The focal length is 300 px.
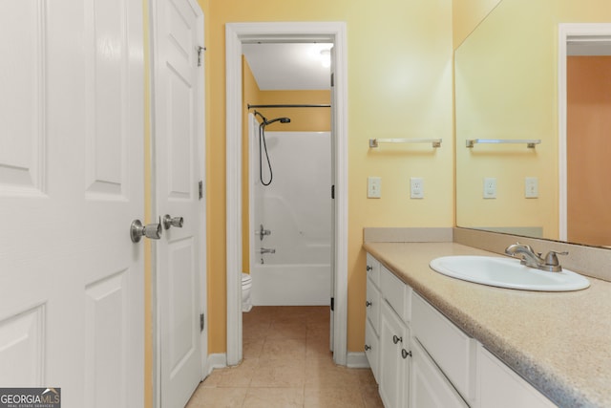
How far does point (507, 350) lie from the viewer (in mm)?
500

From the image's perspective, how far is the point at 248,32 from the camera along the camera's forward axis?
1811 mm

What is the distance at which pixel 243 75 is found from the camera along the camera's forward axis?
2.89 metres

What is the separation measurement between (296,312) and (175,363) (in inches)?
59.2

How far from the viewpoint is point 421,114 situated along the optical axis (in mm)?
1855

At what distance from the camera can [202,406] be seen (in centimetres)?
149

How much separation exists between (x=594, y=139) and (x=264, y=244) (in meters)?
2.86

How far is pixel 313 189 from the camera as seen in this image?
3539 millimetres

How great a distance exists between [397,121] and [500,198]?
726 mm

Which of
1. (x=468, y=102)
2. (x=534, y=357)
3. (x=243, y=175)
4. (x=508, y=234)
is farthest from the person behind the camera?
(x=243, y=175)

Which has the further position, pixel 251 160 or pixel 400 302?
pixel 251 160

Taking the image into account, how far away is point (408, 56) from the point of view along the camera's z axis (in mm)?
1842

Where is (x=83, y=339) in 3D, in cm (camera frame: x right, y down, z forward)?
(-52, 32, 70)

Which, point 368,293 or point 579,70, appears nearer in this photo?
point 579,70

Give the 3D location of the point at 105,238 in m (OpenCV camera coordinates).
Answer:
(-0.53, 0.09, 0.79)

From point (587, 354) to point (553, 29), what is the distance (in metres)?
1.18

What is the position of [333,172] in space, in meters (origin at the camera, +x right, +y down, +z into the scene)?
(0.18, -0.20, 1.89)

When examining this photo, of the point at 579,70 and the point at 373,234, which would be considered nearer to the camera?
the point at 579,70

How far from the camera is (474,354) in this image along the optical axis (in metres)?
0.65

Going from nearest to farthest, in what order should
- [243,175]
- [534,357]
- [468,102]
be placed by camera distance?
1. [534,357]
2. [468,102]
3. [243,175]

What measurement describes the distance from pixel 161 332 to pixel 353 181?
4.18 feet

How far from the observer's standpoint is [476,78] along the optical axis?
1638 mm

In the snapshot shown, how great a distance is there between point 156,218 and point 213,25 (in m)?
1.30
